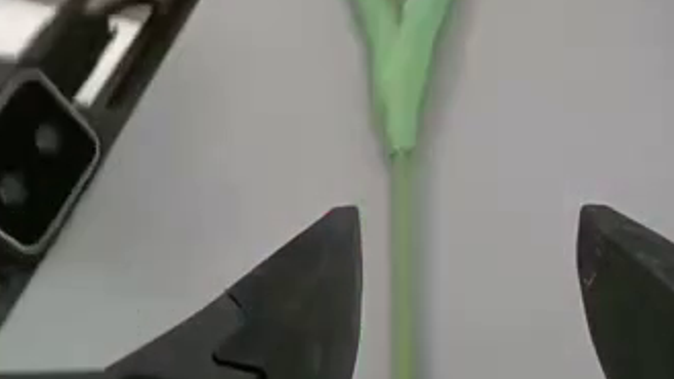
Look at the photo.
**Question:** How long would a straight line from the spot at pixel (423,363) to the spot at pixel (625,64) be?
(A) 25.3cm (B) 12.9cm (C) 6.6cm
**Answer:** B

**Question:** What depth does the camera see the spot at pixel (625,64) at?
(A) 41.4cm (B) 22.9cm
**Answer:** B

**Question:** Find out if the spot at pixel (423,363) is farther than 10cm from the camera
(A) Yes (B) No
**Answer:** A

**Question:** Guess how far the spot at pixel (119,138) is from the lens.
(A) 6.0cm (B) 50.9cm (C) 24.9cm (D) 12.2cm
**Answer:** C

**Question:** Looking at this photo, would you say the spot at pixel (341,78) is nearer to the camera than the spot at pixel (672,171)?
(A) Yes (B) No
**Answer:** B

**Question:** Depth-wise, the spot at pixel (566,337) or the spot at pixel (60,289): which comes first?
(A) the spot at pixel (566,337) (B) the spot at pixel (60,289)
**Answer:** A

